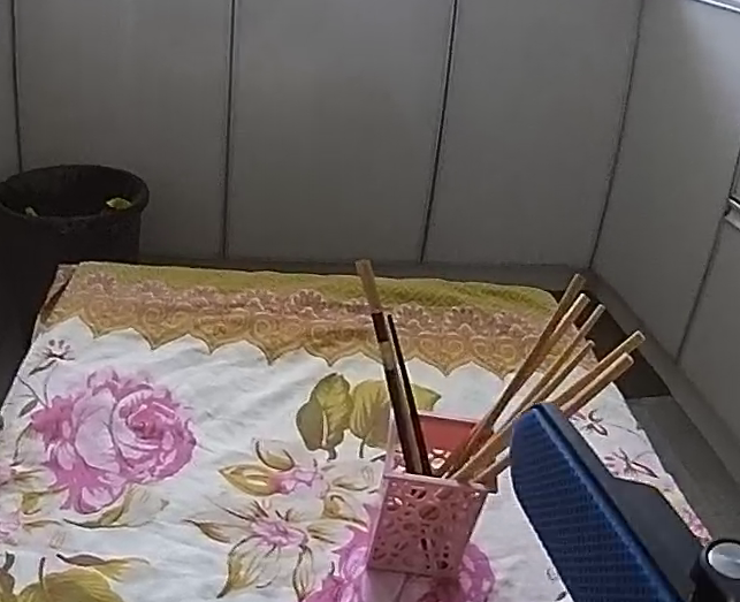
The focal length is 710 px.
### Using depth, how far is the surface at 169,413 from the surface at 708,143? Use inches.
Looks like 39.5 in.

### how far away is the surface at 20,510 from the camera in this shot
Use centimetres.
About 48.8 cm from the camera.

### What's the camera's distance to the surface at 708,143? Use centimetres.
About 113.2 cm from the camera.

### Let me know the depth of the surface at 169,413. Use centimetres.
Around 62.0 cm.

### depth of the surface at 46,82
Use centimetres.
The depth is 114.8 cm.

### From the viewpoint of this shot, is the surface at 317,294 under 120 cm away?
yes

